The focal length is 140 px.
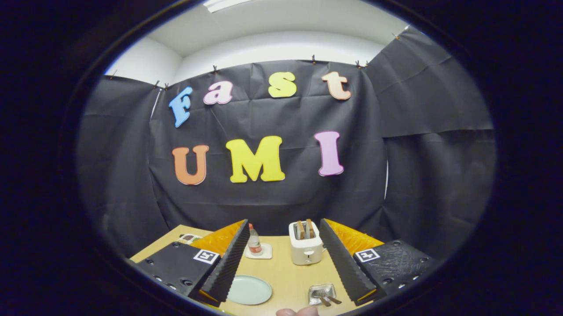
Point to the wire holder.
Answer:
(321,293)

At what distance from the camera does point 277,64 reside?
0.85m

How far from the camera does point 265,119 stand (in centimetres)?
86.1

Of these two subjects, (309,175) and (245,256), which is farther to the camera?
(309,175)

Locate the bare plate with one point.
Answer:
(249, 290)

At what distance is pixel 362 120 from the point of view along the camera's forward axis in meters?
0.84

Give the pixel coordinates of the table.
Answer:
(281, 272)

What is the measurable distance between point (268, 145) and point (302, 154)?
21.7cm

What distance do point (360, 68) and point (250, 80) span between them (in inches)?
36.53

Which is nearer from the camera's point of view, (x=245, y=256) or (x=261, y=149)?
(x=245, y=256)

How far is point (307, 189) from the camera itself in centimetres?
84.1

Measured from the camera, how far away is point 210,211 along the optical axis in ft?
2.67

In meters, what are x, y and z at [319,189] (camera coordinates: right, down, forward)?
(0.212, 0.204, 0.844)

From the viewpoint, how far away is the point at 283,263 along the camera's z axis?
46.9 cm

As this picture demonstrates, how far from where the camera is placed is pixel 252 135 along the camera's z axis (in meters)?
0.86

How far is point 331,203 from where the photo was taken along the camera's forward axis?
2.830 feet

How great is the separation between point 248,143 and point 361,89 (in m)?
0.95

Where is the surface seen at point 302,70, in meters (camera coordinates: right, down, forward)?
(0.131, -0.798, 0.863)

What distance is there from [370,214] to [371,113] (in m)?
0.84

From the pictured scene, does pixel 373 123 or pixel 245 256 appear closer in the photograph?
pixel 245 256
